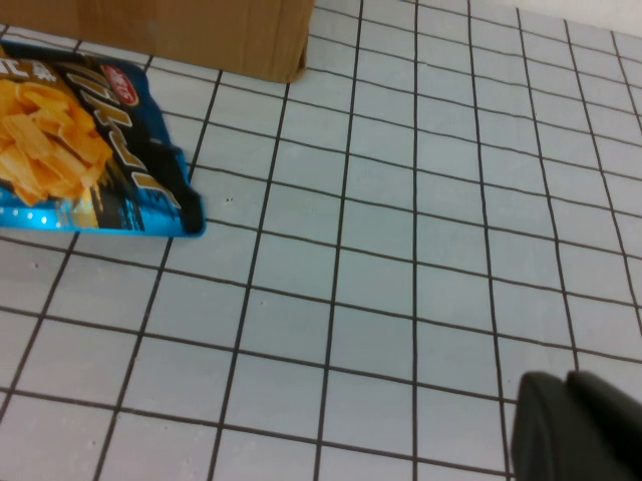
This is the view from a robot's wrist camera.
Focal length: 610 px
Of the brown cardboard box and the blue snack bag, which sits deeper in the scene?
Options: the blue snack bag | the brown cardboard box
the brown cardboard box
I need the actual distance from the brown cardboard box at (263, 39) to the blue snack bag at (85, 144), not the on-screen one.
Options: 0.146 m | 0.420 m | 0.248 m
0.146 m
